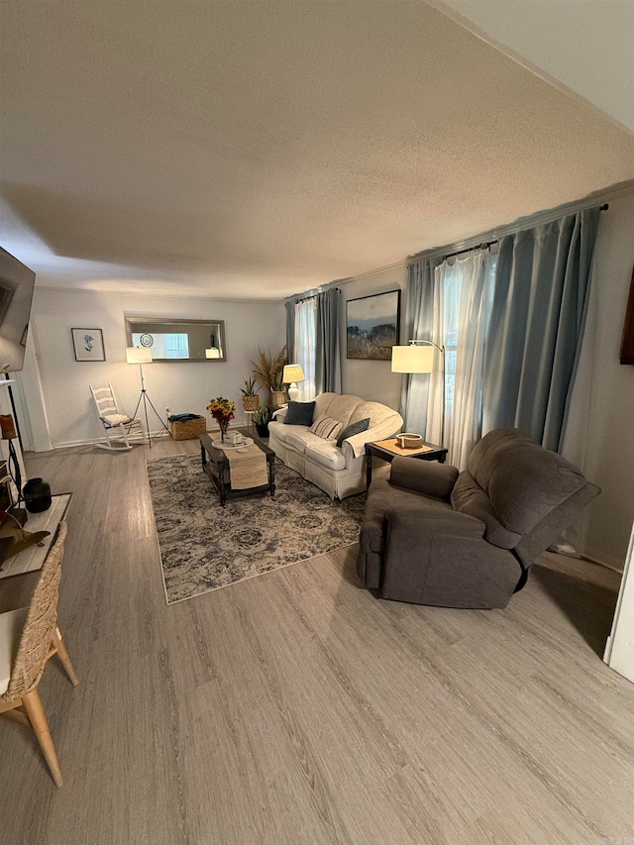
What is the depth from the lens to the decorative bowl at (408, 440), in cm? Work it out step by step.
Opposite edges: (396, 440), (423, 440)
True size across the view ≈ 24.3 cm
Size in the image = 423 - 396 = 27 px
Focal length ≈ 340 px
Depth = focal length · true size / size in the image = 340 · 24.3 / 27 = 306.0 cm
